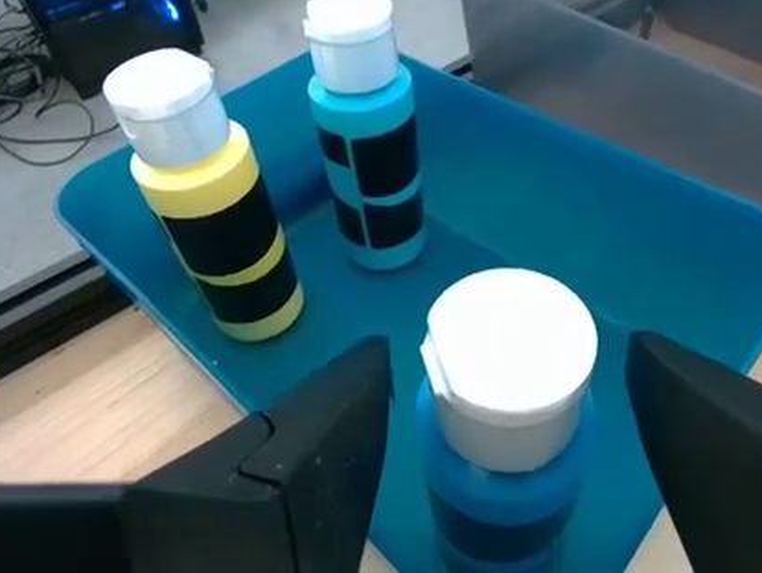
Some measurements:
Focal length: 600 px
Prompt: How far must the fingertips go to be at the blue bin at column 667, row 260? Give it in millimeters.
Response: Around 97 mm to the blue bin at column 667, row 260.

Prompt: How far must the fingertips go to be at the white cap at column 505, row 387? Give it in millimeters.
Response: Around 25 mm to the white cap at column 505, row 387.

